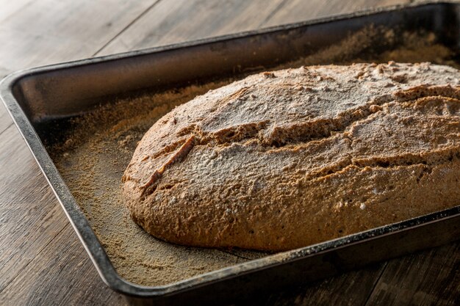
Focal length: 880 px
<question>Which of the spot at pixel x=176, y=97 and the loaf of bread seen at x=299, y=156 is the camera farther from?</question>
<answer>spot at pixel x=176, y=97</answer>
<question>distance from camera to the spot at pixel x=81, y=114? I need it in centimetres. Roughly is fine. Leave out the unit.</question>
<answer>70</answer>
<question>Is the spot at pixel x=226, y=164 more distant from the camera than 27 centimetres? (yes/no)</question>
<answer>yes</answer>
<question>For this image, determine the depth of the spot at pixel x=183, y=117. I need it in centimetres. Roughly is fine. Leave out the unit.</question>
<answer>64</answer>
